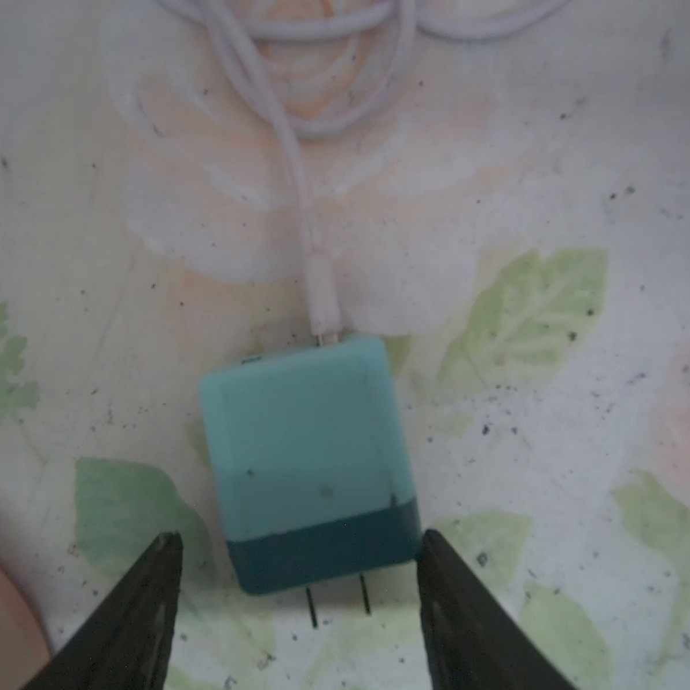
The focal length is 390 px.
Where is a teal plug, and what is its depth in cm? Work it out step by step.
Position in the image: (300, 413)
Endpoints: (216, 483), (404, 444)
Span in pixels = √((404 - 216)² + (483 - 444)²) = 192 px
True span ≈ 3.9 cm
Distance from the camera = focal length · true span / span in pixels = 390 · 3.9 / 192 = 7.9 cm
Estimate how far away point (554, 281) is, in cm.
10.5
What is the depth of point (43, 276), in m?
0.101
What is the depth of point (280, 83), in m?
0.100
